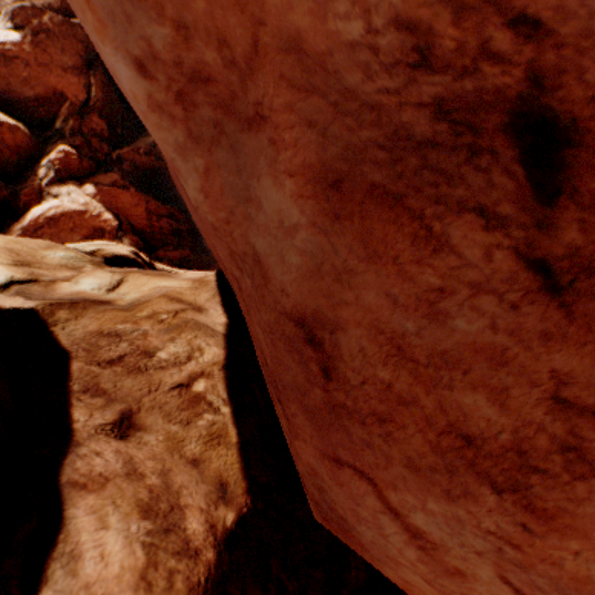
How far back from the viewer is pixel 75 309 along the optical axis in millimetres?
7589

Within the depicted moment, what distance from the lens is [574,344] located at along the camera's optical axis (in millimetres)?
2817

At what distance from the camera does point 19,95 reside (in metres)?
21.3

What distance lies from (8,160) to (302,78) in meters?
21.4

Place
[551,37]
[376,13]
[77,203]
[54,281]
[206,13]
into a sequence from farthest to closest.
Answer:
[77,203] → [54,281] → [206,13] → [376,13] → [551,37]

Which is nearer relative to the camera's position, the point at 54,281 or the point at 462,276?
the point at 462,276

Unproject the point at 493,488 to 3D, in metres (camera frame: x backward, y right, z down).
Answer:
(-3.19, 1.35, 1.32)

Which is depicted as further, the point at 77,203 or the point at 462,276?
the point at 77,203

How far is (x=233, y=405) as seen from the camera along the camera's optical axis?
6.74 meters

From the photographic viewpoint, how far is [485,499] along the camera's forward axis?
3236 millimetres

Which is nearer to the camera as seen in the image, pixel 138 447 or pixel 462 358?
pixel 462 358

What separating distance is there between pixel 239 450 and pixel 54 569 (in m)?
2.50

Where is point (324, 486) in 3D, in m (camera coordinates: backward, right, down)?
(-4.39, 0.25, 1.79)

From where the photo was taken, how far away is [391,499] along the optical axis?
378cm

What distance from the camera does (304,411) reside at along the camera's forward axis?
13.8ft

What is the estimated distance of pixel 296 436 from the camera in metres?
4.43

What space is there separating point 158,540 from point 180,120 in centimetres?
404

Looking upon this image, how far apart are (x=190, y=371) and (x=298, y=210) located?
13.1 ft

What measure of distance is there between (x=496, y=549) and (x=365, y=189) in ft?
8.83

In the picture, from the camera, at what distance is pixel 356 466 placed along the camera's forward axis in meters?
3.95

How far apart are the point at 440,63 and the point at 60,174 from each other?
21152 mm

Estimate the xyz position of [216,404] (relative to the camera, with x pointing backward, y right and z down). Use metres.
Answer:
(-6.75, -1.12, 1.53)

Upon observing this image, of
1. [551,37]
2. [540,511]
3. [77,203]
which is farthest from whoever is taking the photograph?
[77,203]
